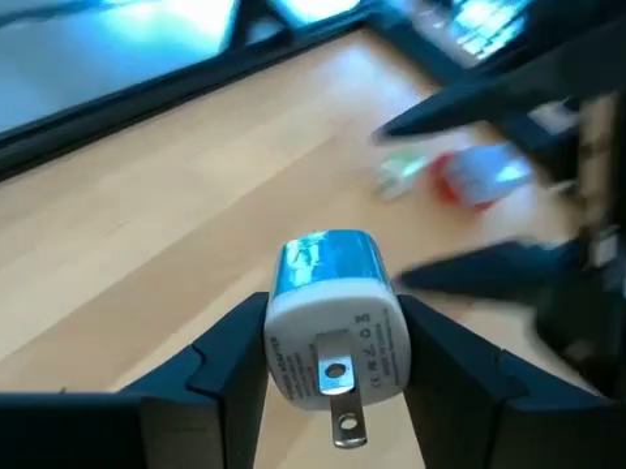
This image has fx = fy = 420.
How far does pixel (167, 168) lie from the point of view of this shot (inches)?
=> 12 inches
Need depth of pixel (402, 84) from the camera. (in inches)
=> 20 inches
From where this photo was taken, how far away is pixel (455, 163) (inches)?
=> 15 inches
